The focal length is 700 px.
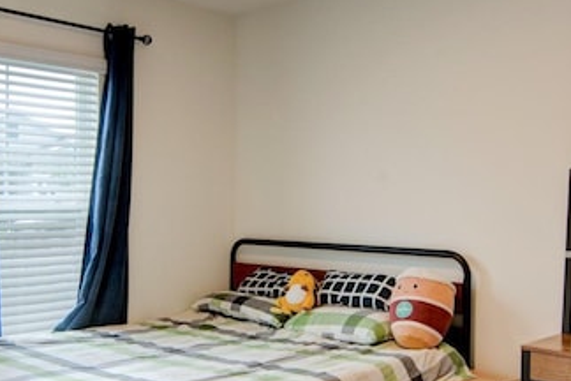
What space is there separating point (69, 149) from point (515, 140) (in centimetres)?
230

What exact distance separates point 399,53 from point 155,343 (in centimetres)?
201

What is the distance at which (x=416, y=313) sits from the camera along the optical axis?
10.9ft

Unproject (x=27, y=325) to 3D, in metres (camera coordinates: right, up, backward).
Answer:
(-1.35, -0.70, -3.56)

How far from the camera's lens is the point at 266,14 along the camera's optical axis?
14.9ft

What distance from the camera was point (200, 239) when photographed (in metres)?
4.47

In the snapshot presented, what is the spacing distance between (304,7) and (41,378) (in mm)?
2725

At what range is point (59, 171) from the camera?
370 centimetres

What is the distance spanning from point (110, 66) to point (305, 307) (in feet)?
5.65

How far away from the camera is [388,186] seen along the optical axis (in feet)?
12.9

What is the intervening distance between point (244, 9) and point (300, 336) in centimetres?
217

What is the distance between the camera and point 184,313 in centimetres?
427

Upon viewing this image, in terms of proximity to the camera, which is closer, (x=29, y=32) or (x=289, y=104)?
(x=29, y=32)

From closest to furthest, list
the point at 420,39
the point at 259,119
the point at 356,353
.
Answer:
the point at 356,353, the point at 420,39, the point at 259,119

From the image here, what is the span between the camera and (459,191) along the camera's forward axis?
3632 mm

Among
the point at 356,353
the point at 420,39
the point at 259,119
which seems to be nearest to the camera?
the point at 356,353

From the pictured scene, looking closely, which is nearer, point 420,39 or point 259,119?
point 420,39

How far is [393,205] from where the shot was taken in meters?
3.90

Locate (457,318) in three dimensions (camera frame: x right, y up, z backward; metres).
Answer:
(0.86, -0.64, -3.56)

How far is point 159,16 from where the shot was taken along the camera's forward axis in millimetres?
4229

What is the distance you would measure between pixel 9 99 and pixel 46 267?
0.89 metres

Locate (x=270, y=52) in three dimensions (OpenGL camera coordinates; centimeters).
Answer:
(-10, 88, -452)
